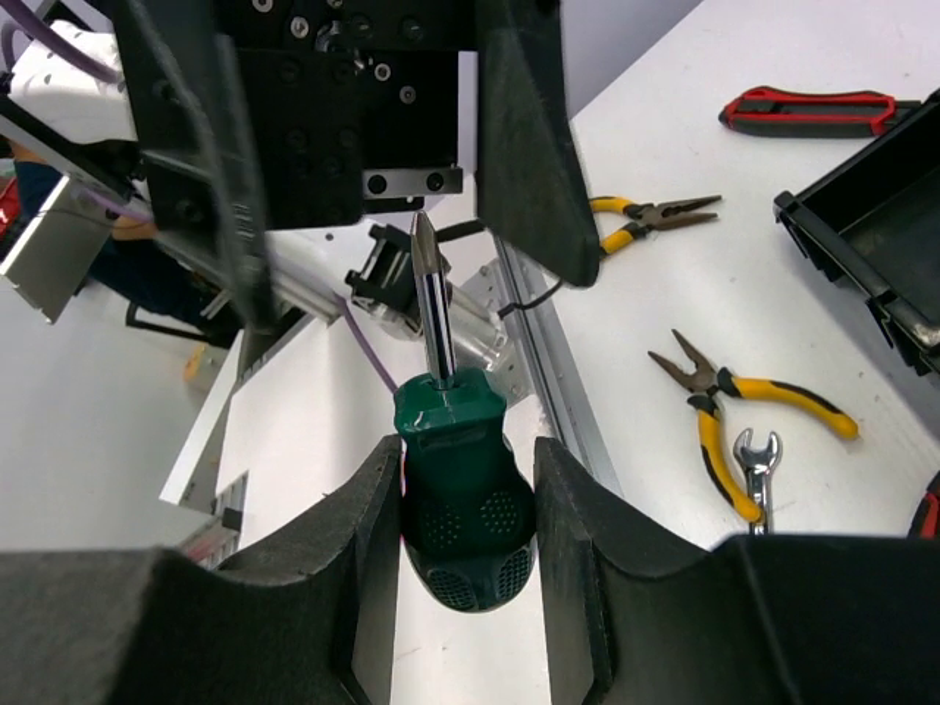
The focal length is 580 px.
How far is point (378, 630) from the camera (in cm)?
9.5
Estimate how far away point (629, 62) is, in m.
0.689
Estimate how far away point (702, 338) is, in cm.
43.3
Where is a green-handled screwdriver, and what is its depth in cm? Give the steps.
Pixel: (467, 541)
Endpoints: (394, 419), (505, 412)
Apparent size = √((505 - 394)² + (419 - 412)²) = 111 px
True size ≈ 2.4 cm
Depth = focal length × true size / apparent size = 580 × 2.4 / 111 = 12.5 cm
